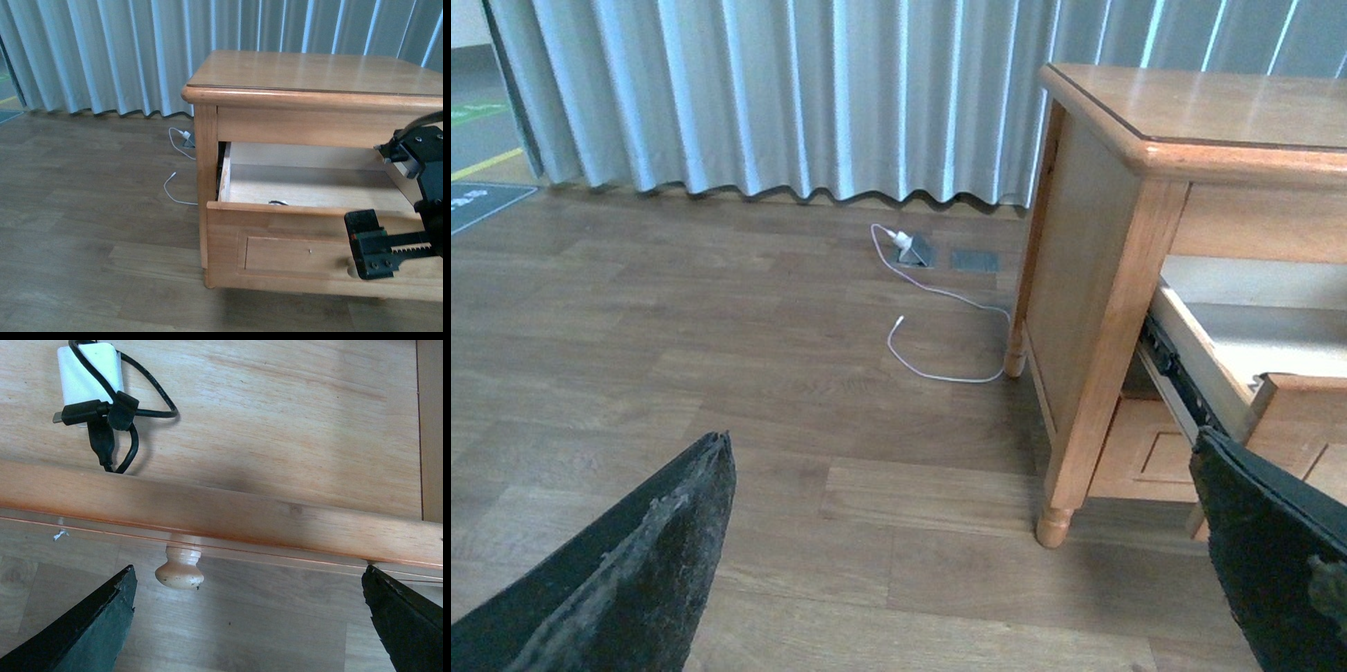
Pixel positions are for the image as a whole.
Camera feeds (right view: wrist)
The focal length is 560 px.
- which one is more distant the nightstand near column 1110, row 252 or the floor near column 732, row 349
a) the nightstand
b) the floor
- b
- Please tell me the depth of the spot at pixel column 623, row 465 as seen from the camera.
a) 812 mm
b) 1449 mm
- a
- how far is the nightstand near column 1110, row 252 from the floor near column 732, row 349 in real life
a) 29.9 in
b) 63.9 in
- a
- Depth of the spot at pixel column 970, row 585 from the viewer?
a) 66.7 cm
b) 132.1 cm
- a
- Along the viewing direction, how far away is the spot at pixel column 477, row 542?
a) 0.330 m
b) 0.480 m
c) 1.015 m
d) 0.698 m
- d
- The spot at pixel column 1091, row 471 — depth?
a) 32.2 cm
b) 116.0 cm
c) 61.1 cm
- c
